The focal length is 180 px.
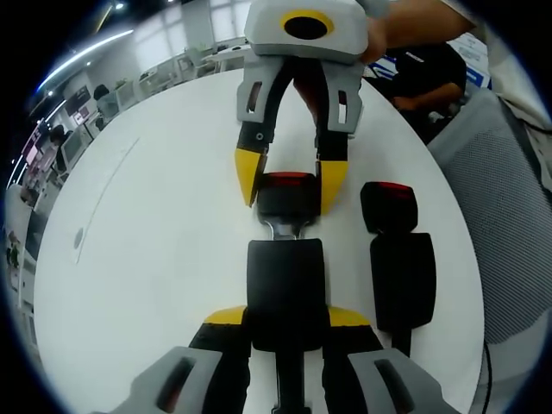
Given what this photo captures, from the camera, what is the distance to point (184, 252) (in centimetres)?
14.2

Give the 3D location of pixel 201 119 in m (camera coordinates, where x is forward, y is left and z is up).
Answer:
(0.263, 0.144, 0.175)

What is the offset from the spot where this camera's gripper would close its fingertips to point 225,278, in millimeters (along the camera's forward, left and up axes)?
(17, 48, 13)

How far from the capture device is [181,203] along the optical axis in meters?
0.17

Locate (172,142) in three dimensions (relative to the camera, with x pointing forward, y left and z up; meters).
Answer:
(0.232, 0.174, 0.121)

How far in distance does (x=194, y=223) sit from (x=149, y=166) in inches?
5.72

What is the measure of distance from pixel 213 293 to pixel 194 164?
15.5 centimetres

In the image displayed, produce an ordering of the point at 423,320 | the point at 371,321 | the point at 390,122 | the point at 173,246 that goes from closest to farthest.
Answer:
the point at 423,320, the point at 371,321, the point at 173,246, the point at 390,122

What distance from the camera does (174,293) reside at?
0.12 m

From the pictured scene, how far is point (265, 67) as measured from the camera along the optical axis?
0.326ft

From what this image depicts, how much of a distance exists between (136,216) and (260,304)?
17.6 cm

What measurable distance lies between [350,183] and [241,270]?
135 millimetres

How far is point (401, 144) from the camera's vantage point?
0.725ft

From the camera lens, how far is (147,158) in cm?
21.8

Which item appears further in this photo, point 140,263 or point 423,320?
point 140,263

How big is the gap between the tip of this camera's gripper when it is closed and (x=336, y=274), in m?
0.04

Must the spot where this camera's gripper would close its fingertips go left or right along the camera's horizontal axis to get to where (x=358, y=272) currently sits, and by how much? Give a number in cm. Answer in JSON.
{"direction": "right", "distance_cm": 5.6}

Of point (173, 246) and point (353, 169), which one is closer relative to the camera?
point (173, 246)

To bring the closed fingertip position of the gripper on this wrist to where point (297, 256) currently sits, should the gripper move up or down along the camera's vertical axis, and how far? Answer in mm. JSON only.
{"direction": "up", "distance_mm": 35}

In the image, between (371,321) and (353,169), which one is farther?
(353,169)

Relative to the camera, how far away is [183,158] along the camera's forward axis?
0.21 m

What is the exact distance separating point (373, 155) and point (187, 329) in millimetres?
268

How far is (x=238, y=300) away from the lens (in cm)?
12.4

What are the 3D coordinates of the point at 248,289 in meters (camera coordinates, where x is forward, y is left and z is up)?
(0.103, 0.021, -0.042)

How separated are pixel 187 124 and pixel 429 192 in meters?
0.39

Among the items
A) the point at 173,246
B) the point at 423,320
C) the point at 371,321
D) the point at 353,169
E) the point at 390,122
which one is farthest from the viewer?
the point at 390,122

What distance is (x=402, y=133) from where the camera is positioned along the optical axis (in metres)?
0.24
